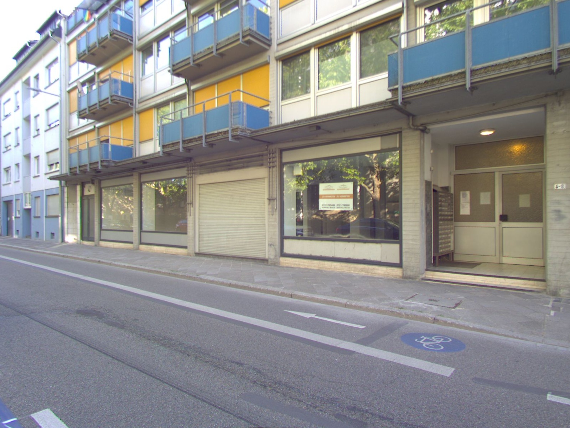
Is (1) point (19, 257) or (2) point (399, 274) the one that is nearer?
(2) point (399, 274)

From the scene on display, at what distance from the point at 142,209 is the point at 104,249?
3312 mm

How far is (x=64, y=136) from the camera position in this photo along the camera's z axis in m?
20.5

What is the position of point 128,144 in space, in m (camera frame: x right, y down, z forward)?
(-7.26, -3.13, 15.98)

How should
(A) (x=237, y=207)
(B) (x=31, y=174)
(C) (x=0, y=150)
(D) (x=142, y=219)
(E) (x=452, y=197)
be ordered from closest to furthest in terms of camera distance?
(E) (x=452, y=197) → (A) (x=237, y=207) → (D) (x=142, y=219) → (B) (x=31, y=174) → (C) (x=0, y=150)

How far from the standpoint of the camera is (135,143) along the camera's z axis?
15.4 meters

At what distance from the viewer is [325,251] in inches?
375

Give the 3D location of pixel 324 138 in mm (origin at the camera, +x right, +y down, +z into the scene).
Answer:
(1039, -1944, 9467)

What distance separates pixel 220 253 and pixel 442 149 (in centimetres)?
749

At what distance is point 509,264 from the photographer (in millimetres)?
9103

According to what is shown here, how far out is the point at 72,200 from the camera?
807 inches

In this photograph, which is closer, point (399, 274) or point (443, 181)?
point (399, 274)

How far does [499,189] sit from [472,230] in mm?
1193

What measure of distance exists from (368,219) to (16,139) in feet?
93.5

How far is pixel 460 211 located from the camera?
982cm

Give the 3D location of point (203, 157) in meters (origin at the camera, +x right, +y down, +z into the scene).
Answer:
(-2.92, -1.95, 12.53)

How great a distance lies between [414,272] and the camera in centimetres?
809

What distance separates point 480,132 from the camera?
28.3 ft

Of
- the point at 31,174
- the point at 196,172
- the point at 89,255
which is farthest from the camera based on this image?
the point at 31,174

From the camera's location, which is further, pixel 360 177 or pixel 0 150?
pixel 0 150

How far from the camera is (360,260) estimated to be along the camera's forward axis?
8.94m

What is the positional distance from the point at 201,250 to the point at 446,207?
8066mm

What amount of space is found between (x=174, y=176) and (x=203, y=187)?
186 centimetres
